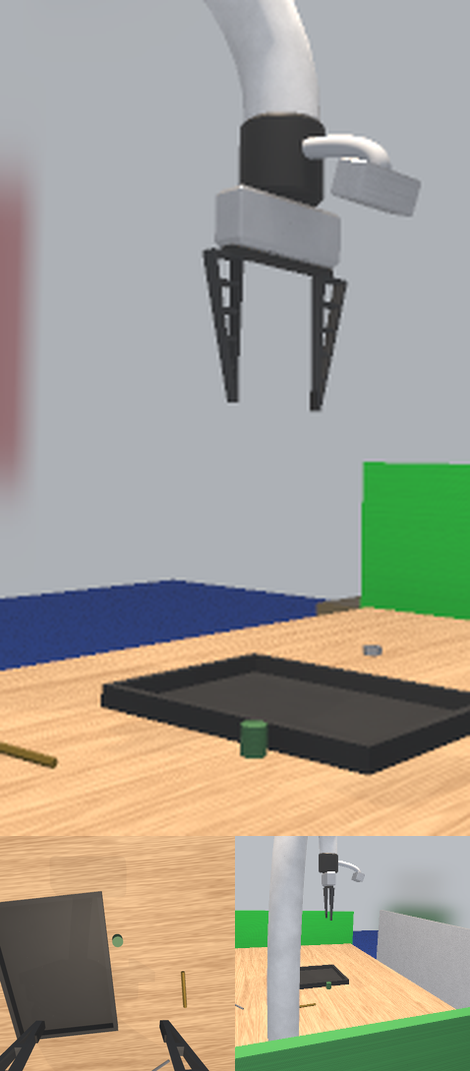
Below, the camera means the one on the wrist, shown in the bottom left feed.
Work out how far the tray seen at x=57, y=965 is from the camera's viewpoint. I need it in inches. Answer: 14.4 in
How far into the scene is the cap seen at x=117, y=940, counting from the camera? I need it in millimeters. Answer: 339 mm
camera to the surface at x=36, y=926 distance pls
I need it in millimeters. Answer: 346 mm
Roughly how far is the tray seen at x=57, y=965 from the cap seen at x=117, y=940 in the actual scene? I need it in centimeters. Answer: 11.4 cm
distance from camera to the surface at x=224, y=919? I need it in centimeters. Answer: 35.6 cm
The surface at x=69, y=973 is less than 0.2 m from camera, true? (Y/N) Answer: N
